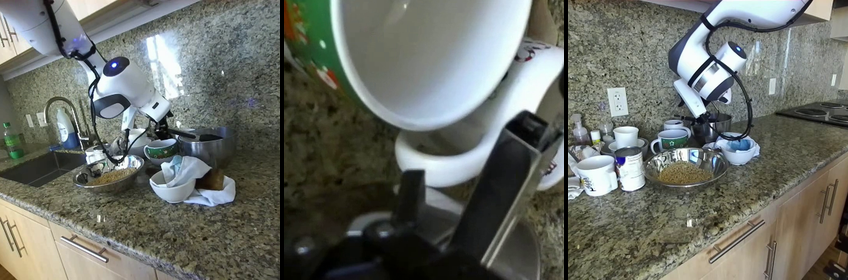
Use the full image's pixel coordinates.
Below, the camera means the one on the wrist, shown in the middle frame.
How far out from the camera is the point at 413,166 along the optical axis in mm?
234

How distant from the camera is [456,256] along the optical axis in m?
0.096

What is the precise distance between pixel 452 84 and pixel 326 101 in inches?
3.08

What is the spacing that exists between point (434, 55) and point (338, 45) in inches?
3.90

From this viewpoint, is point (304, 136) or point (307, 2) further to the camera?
point (304, 136)

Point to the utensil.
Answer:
(491, 193)

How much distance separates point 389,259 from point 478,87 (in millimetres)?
138

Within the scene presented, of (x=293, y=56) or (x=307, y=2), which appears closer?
(x=307, y=2)

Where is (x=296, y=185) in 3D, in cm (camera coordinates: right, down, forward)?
(-7.4, 2.6, 26.9)

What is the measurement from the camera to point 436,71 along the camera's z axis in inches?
9.36

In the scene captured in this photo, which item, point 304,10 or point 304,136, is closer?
point 304,10

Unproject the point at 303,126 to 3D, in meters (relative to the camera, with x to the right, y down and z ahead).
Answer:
(-0.068, -0.008, 0.259)

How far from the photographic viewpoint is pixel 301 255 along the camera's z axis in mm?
105

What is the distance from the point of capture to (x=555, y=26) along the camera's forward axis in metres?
0.352

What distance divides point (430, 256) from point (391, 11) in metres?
0.188

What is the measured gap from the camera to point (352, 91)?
0.547ft

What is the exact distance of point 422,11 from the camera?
25.2 cm

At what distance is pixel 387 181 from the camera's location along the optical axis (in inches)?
12.62
